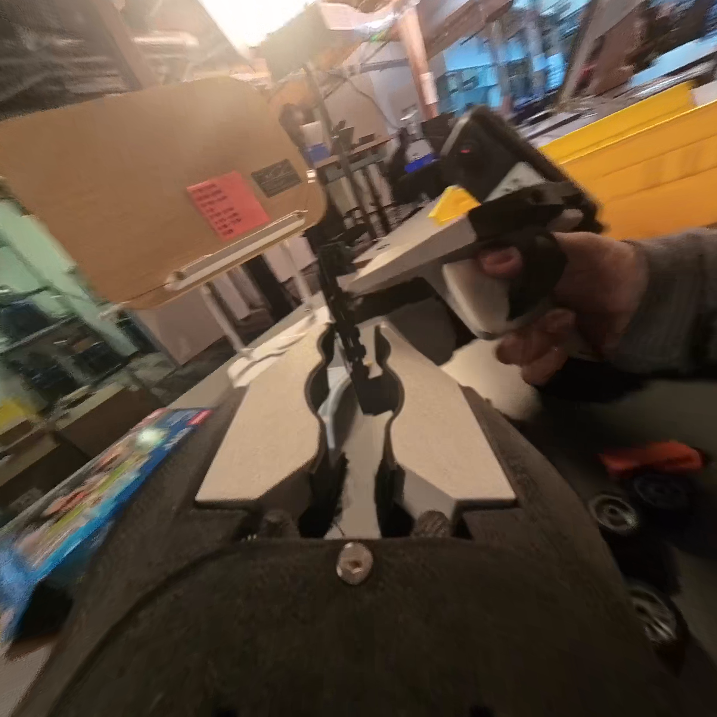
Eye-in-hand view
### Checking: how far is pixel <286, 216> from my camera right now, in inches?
17.1 inches

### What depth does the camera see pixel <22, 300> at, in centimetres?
472.8 centimetres

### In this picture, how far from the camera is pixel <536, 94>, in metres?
4.529 metres

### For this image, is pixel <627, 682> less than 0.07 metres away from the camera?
yes

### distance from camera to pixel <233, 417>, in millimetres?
83 millimetres

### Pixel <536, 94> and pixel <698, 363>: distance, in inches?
252.3 inches

